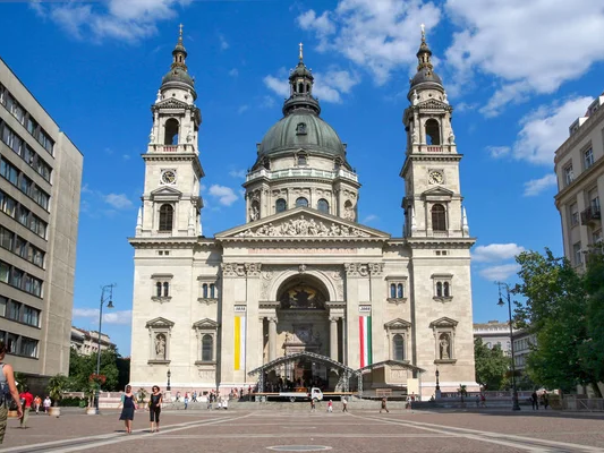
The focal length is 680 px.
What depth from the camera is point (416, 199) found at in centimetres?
6549

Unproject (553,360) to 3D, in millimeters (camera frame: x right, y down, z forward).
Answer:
(14220, 7590, 38551)

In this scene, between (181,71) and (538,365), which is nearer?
(538,365)

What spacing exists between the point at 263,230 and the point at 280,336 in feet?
36.4

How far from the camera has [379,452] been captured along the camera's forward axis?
41.4 feet

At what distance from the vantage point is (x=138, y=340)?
6192 cm

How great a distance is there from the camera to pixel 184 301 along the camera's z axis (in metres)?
62.7

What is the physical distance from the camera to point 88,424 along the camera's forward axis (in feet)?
91.0

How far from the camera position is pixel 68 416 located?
3973 cm

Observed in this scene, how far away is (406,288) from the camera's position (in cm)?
6337

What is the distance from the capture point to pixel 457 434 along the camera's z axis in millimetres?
17903

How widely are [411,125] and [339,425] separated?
1910 inches

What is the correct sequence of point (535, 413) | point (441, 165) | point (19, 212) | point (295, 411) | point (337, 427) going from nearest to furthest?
point (337, 427) → point (535, 413) → point (295, 411) → point (19, 212) → point (441, 165)

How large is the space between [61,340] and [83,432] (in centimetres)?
4548

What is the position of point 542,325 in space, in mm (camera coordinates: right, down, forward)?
(16770, 6921, 47611)

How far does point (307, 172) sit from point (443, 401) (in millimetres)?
32298

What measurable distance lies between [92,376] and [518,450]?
1724 inches

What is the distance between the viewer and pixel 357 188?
7949 cm

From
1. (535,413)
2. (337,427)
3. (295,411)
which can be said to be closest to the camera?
(337,427)

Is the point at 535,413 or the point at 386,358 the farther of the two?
the point at 386,358

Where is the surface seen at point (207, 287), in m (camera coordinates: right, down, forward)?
(-8.80, 5.67, 63.82)

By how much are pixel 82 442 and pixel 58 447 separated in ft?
5.97
